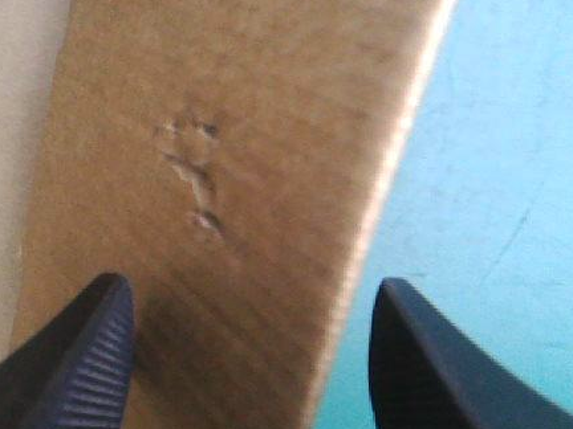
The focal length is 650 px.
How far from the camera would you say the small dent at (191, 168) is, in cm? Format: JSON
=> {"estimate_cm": 11.5}
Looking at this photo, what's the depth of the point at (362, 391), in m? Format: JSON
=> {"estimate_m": 0.222}
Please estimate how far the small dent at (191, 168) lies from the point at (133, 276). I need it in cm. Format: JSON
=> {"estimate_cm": 3.0}
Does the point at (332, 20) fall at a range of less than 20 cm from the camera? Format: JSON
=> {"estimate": true}
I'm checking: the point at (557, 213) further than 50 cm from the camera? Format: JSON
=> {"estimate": false}
